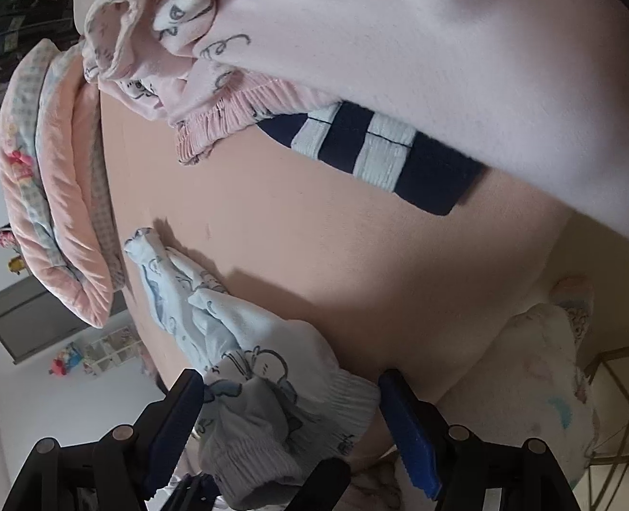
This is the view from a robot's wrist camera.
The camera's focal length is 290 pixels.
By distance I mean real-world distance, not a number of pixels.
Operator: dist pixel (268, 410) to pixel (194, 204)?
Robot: Somewhere around 148mm.
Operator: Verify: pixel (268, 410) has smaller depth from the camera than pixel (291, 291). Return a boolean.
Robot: true
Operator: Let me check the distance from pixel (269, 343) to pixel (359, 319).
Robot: Just about 43mm.
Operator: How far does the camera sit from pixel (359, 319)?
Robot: Around 108mm.
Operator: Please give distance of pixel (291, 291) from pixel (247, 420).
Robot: roughly 62mm
